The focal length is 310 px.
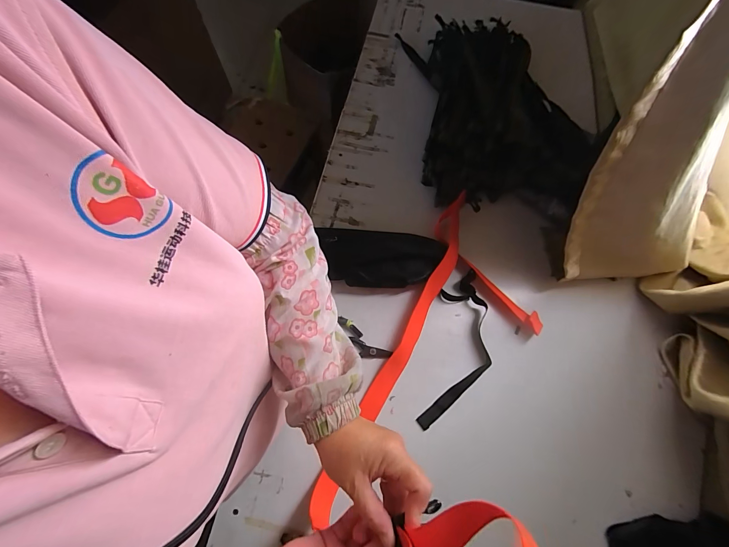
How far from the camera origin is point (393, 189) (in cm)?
72.2

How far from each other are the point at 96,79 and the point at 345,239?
17.99 inches

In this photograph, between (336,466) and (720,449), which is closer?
(336,466)

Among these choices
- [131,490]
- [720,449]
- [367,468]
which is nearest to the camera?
[131,490]

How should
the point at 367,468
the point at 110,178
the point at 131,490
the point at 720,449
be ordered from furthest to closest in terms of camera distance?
the point at 720,449
the point at 367,468
the point at 131,490
the point at 110,178

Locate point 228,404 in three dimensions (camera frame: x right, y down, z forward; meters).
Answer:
(-0.109, 0.105, 0.250)

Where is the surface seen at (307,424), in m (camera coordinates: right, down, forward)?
(-0.056, 0.147, 0.303)

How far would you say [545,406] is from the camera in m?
0.59

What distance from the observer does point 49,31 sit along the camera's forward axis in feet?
0.46

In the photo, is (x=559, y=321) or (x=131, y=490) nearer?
(x=131, y=490)

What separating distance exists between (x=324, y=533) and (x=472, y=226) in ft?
1.98

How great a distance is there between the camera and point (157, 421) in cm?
19.9

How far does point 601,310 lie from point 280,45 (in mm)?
1414

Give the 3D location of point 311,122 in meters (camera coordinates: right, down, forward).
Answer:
(-0.171, -0.483, 0.998)

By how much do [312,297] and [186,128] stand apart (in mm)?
179

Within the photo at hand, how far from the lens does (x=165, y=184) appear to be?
194mm

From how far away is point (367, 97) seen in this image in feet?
2.67

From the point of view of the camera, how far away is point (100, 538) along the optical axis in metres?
0.17

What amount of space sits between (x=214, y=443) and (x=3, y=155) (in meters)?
0.21

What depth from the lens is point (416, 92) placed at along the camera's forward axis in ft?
2.64

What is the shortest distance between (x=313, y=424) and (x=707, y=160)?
0.61m

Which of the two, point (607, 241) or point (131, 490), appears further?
point (607, 241)

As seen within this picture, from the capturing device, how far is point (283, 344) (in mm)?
318
